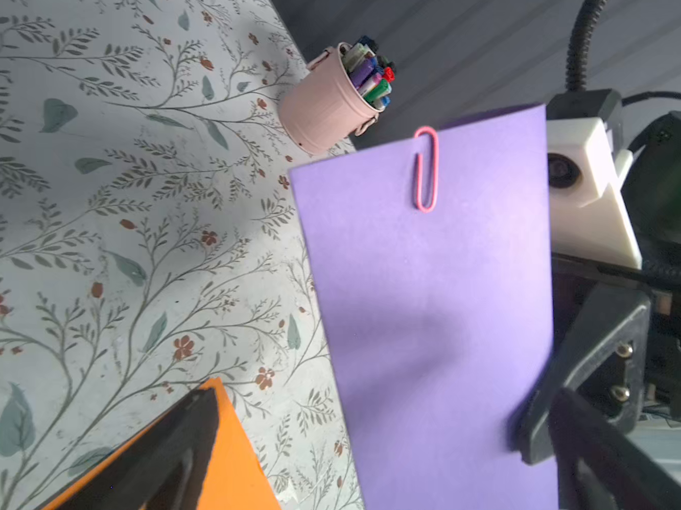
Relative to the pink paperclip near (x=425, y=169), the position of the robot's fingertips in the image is lower.
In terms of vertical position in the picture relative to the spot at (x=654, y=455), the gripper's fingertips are further up.
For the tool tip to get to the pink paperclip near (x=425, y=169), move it 13 mm to the right, 55 mm up and 25 mm forward.
